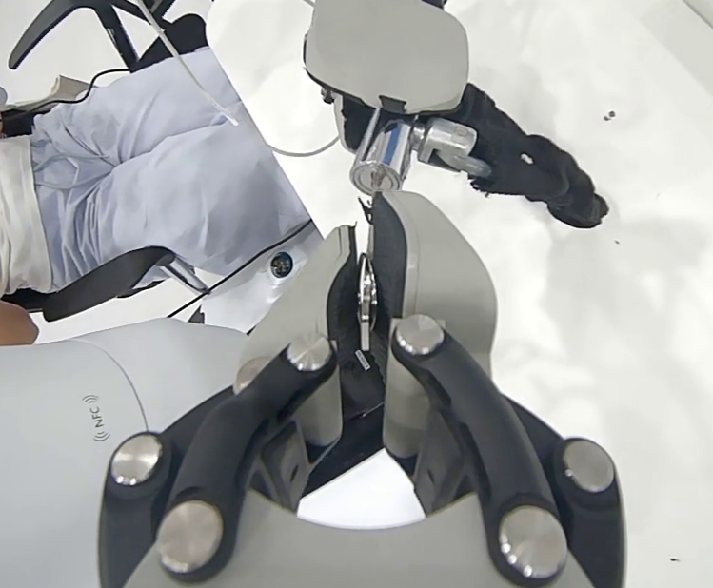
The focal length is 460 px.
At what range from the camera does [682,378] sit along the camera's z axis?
350 mm

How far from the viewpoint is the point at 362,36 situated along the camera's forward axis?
15.0 centimetres

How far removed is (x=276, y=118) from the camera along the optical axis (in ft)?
1.755

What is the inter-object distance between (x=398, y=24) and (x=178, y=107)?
2.200 ft

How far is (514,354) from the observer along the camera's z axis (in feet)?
1.372

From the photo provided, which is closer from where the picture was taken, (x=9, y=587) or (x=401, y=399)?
(x=401, y=399)

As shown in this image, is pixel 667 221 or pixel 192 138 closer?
pixel 667 221

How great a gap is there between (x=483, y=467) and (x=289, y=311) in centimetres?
5.3

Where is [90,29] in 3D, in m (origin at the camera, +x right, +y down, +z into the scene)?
(-1.223, -1.186, 1.920)

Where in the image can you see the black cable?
(536, 172)

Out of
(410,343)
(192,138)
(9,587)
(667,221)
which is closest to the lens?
(410,343)

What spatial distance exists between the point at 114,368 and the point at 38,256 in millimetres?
465

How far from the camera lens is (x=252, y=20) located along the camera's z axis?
1.783 ft

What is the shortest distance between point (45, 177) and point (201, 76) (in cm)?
30.4

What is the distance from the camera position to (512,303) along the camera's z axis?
41.5 centimetres

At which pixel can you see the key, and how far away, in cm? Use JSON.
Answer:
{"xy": [364, 297], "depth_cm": 11.7}

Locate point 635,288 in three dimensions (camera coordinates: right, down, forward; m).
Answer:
(0.227, -0.002, 0.361)

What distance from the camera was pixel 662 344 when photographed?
13.96 inches

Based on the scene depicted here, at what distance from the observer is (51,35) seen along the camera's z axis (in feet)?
6.919

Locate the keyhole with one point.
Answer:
(369, 181)
